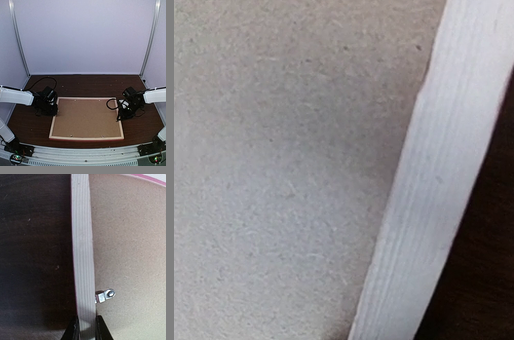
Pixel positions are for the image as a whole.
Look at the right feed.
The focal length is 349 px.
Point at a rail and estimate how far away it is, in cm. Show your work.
Pixel: (452, 146)
Endpoints: (395, 175), (469, 196)
Size in the image = √((469 − 395)² + (196 − 175)²) = 77 px
True size ≈ 1.6 cm
Depth = focal length × true size / size in the image = 349 × 1.6 / 77 = 7.3 cm
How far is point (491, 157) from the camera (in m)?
0.076
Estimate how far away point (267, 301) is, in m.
0.094
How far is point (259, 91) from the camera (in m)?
0.080
